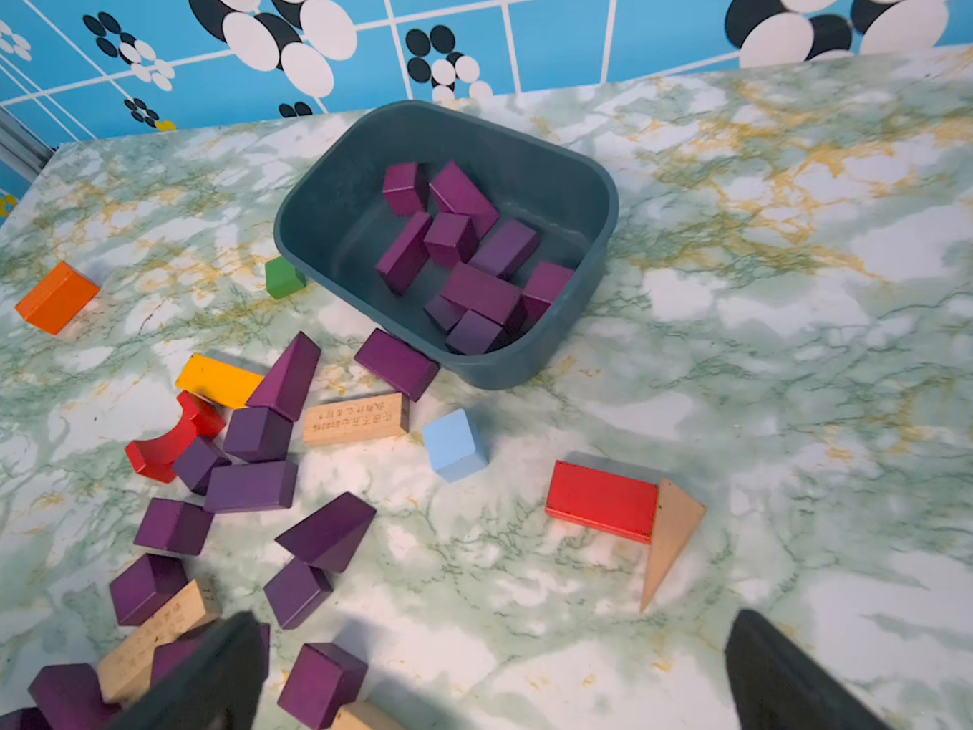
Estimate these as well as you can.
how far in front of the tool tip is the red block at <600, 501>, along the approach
Approx. 15.1 centimeters

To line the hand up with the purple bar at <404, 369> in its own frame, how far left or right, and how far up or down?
Left 5.7 centimeters; down 6.8 centimeters

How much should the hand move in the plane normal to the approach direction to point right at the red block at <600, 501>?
Right 6.6 centimeters; down 10.0 centimeters

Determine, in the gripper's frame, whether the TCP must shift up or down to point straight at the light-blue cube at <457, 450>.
Down

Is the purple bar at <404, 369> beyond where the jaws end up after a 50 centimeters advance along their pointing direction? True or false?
False

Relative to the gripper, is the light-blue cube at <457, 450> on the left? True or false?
True

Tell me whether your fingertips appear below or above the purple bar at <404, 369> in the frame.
Below

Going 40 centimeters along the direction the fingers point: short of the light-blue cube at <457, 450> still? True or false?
False

